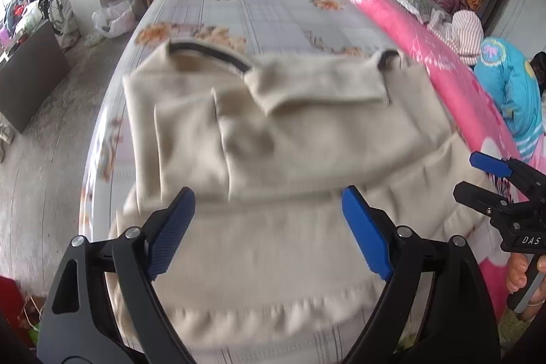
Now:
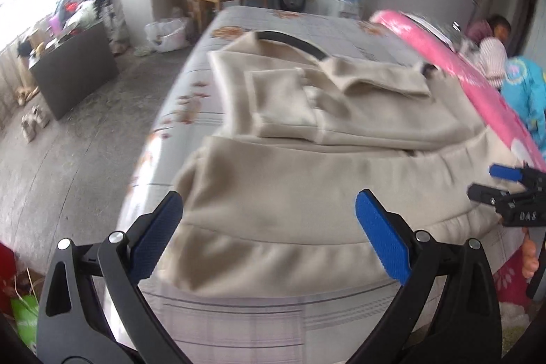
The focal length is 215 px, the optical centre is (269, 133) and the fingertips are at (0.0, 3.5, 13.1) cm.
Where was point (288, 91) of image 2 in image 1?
[198, 131]
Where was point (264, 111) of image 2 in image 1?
[170, 165]
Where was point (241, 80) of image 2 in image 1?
[151, 118]
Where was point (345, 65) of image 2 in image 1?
[274, 75]
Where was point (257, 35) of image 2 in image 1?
[169, 49]
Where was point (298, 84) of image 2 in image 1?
[211, 117]
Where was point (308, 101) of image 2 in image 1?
[221, 143]
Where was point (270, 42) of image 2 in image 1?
[186, 55]
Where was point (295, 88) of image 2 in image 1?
[207, 125]
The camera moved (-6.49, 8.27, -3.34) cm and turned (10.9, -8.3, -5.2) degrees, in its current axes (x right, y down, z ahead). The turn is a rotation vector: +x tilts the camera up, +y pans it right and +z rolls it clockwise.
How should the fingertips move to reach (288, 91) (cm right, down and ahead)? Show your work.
Same point in image 1: (198, 131)
Lens distortion: small
Without the rotation = (198, 131) rotated by (-10.9, 8.3, 5.2) degrees = (229, 167)
Shift in y = 167 − 91 = 76 px
Pixels from centre = 167 − 133 = 34 px
Depth = (focal length × move down − pixels from centre × move ahead) / shift = (215 × 8.27 − 34 × (-3.34)) / 76 = (1778.05 − (-113.56)) / 76 = 1891.61 / 76 = 24.9 cm
Right of the camera = (x − centre x) × depth / focal length = (288 − 269) × 24.9 / 215 = 2.2 cm
Down from the camera = (y − centre y) × depth / focal length = (91 − 133) × 24.9 / 215 = -4.9 cm
From the fingertips = (right, down, depth) − fingertips = (2.2, -4.9, 24.9) − (0.0, 3.5, 13.1) = (2.2, -8.4, 11.8) cm
Would the fingertips close on that exact spot? no
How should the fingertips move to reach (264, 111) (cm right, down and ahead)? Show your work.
Same point in image 1: (170, 165)
Lens distortion: small
Without the rotation = (170, 165) rotated by (-10.9, 8.3, 5.2) degrees = (198, 198)
Shift in y = 198 − 111 = 87 px
Pixels from centre = 198 − 133 = 65 px
Depth = (focal length × move down − pixels from centre × move ahead) / shift = (215 × 8.27 − 65 × (-3.34)) / 87 = (1778.05 − (-217.1)) / 87 = 1995.15 / 87 = 22.9 cm
Right of the camera = (x − centre x) × depth / focal length = (264 − 269) × 22.9 / 215 = -0.5 cm
Down from the camera = (y − centre y) × depth / focal length = (111 − 133) × 22.9 / 215 = -2.3 cm
From the fingertips = (right, down, depth) − fingertips = (-0.5, -2.3, 22.9) − (0.0, 3.5, 13.1) = (-0.5, -5.8, 9.8) cm
Would the fingertips close on that exact spot? no
